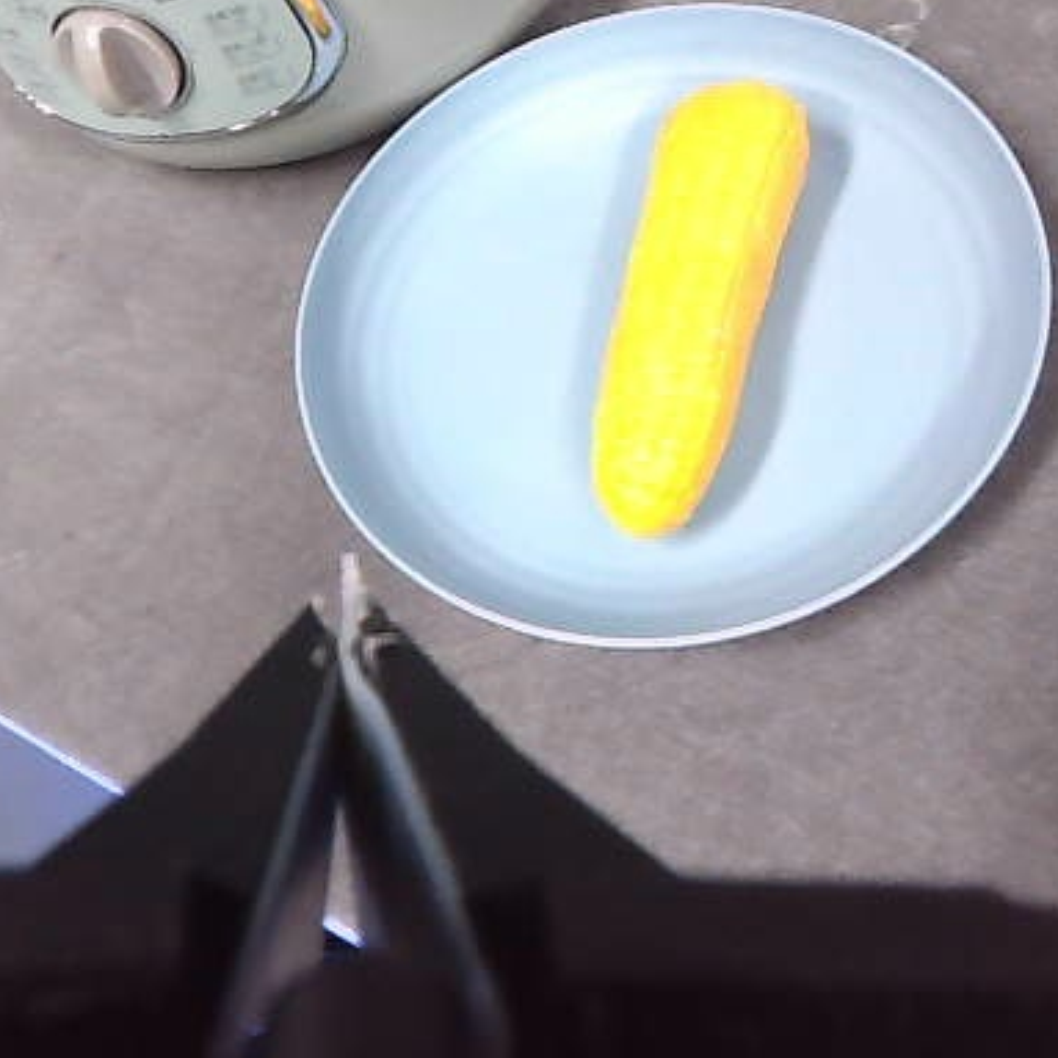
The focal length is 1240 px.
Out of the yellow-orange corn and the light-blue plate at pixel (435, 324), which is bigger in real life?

light-blue plate

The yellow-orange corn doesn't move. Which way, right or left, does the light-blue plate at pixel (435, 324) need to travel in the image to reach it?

right

